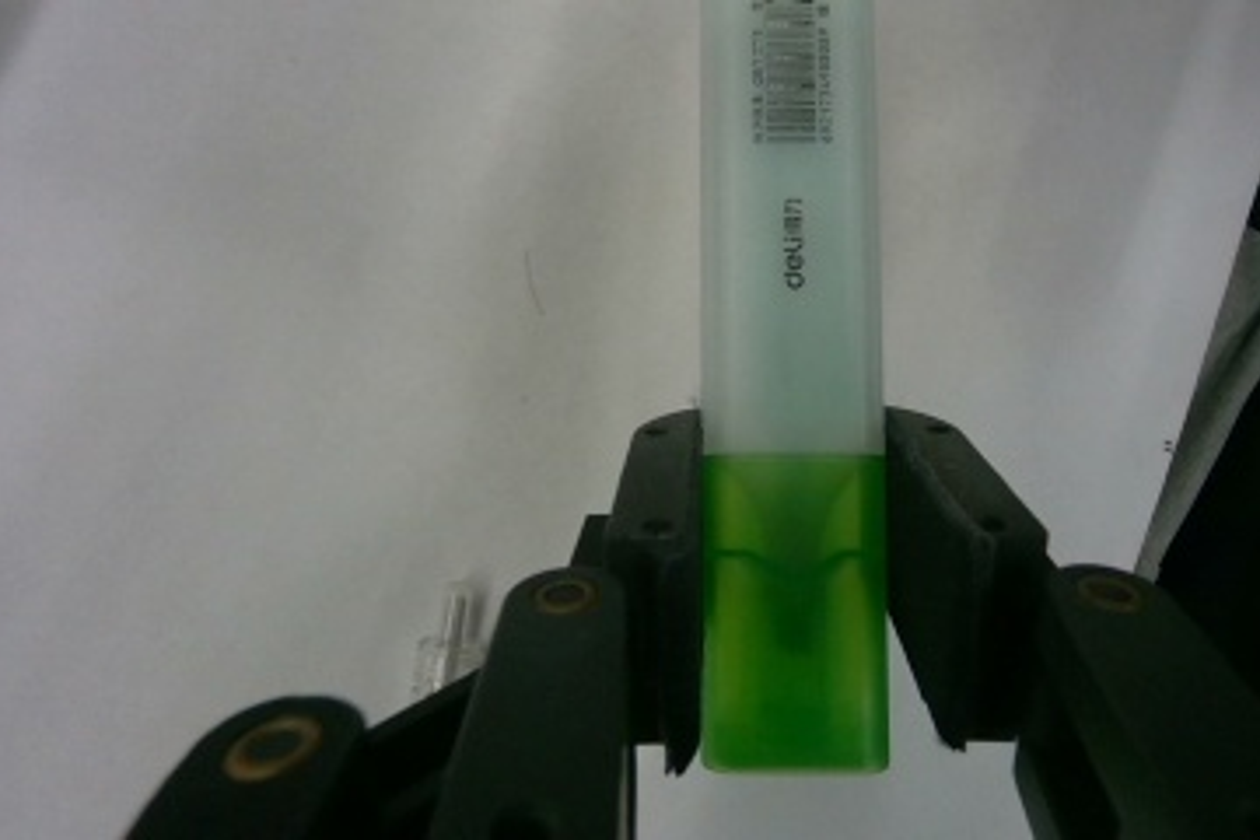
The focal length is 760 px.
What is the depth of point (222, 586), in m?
0.152
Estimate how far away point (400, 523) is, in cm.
15.8
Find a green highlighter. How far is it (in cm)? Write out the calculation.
Position in the image: (792, 355)
Edges: (705, 386), (880, 386)
Size in pixels = 880 - 705 = 175 px
Real size ≈ 2.0 cm
Distance from the camera = focal length * real size / size in pixels = 760 * 2.0 / 175 = 8.7 cm
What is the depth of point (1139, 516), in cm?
18.0
